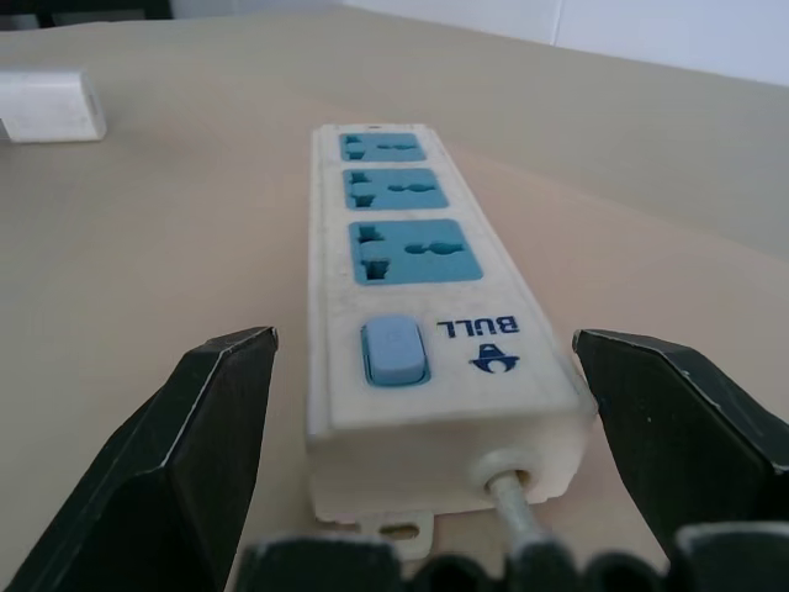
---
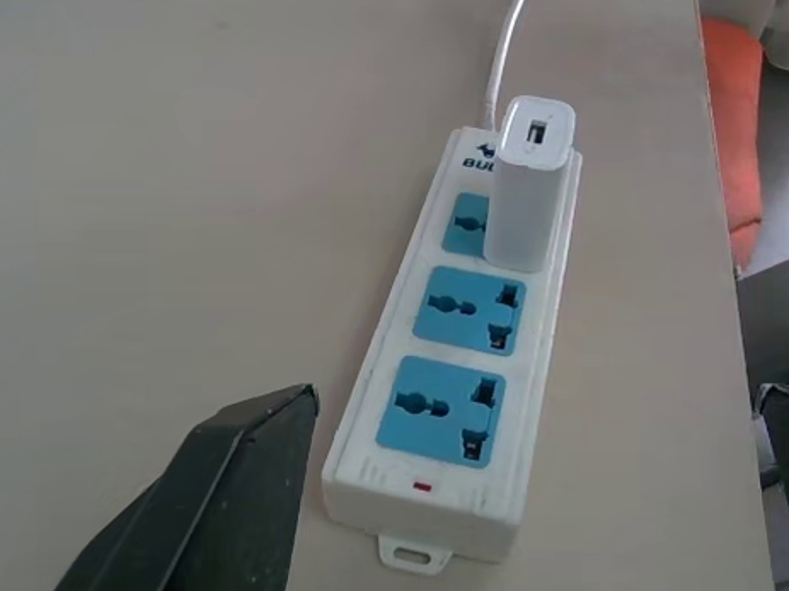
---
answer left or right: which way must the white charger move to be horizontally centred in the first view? right
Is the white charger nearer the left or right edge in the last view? right
